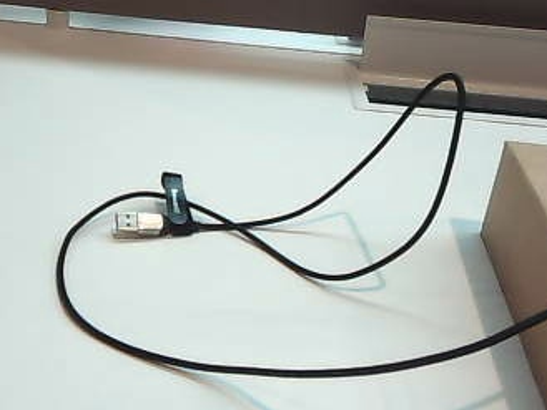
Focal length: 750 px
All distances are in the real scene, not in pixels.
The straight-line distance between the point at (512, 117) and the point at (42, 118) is 41 cm.
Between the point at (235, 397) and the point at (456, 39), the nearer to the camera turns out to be the point at (235, 397).
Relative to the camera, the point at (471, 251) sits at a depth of 48 cm.
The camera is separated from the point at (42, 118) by 58 cm.
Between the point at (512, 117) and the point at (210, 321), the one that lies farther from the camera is the point at (512, 117).
